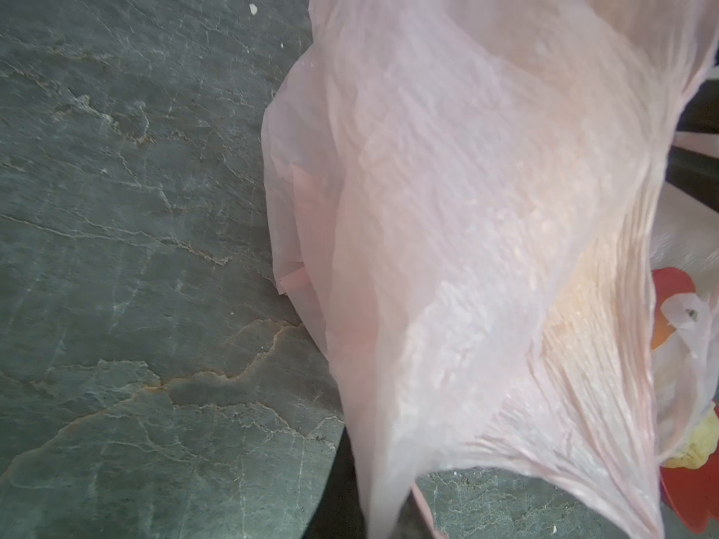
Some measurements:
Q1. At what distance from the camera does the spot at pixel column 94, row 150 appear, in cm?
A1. 16.5 centimetres

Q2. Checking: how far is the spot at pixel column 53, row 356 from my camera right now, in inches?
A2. 5.5 inches

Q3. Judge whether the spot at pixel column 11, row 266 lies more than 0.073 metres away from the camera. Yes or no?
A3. Yes

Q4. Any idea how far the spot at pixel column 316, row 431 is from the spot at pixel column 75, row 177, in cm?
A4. 18.1 centimetres

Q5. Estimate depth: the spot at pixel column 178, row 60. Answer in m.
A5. 0.201 metres

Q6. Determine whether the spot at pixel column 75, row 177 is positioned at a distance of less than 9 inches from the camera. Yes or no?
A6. Yes

